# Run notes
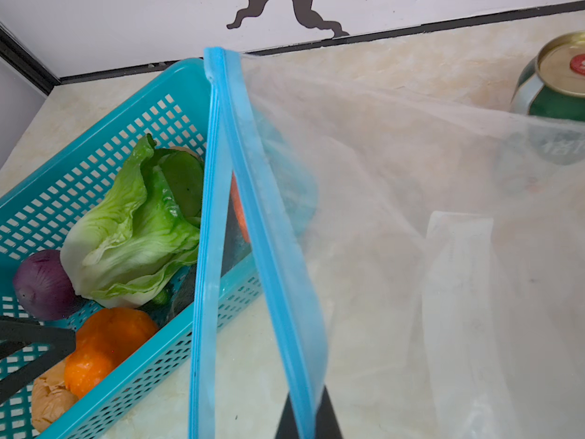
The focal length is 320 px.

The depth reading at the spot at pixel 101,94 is 60 centimetres.
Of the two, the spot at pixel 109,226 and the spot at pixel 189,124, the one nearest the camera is the spot at pixel 109,226.
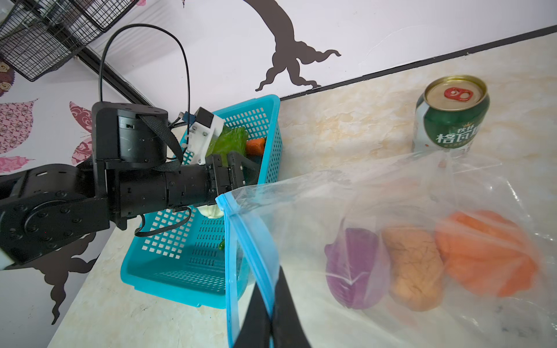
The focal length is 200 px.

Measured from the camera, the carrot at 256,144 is 42 centimetres away.
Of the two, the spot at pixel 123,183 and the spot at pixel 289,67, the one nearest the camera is the spot at pixel 123,183.
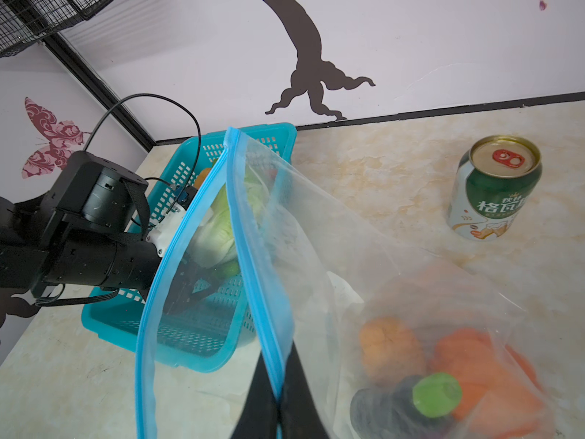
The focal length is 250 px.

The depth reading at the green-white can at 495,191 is 25 centimetres.
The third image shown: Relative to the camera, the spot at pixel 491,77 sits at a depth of 43 centimetres.
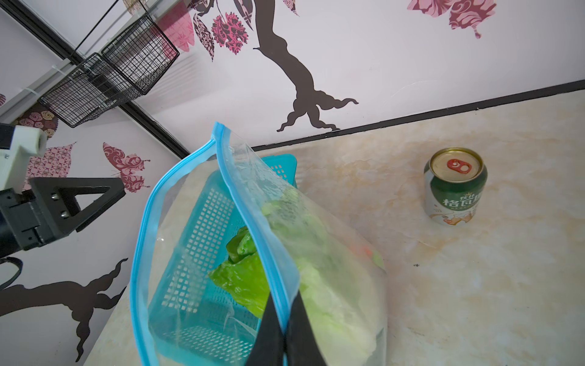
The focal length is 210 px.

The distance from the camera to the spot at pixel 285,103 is 58 centimetres.
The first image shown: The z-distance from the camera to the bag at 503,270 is 26 centimetres.
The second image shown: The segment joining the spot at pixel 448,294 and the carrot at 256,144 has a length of 35 centimetres.
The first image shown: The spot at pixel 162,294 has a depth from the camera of 31 centimetres.
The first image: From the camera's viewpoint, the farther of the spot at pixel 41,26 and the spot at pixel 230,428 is the spot at pixel 41,26.
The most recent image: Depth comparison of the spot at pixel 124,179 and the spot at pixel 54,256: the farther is the spot at pixel 124,179.
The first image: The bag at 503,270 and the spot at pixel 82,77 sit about 80 centimetres from each other.
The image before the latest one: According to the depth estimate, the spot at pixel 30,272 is 20 centimetres from the camera.
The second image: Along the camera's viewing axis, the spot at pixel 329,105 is 46 centimetres out.
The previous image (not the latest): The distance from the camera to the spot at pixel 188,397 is 34 centimetres.
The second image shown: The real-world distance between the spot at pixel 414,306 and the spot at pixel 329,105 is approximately 37 centimetres.
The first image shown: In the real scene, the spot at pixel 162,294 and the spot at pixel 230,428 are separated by 13 centimetres, point to point.
